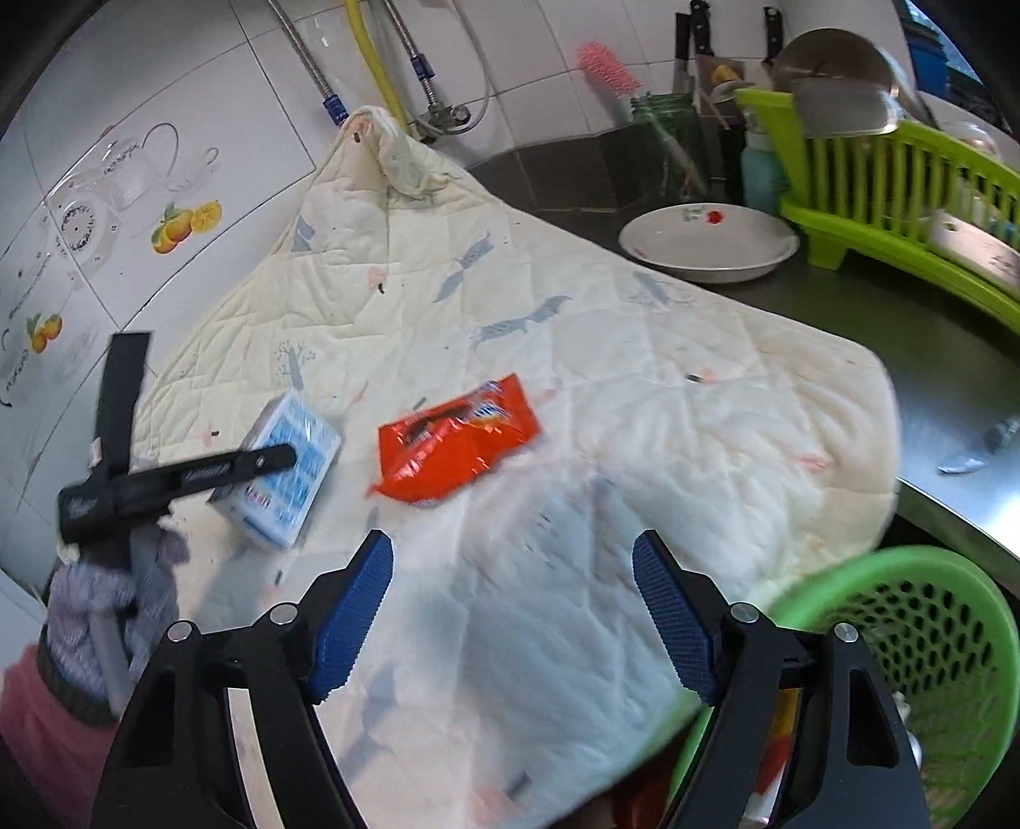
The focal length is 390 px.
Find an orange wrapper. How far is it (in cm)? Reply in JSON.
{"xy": [453, 447], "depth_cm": 21.8}
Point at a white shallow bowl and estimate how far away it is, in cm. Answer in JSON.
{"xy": [708, 243], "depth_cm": 34.8}
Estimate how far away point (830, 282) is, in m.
0.256
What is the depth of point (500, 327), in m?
0.331
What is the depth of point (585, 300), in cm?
31.1
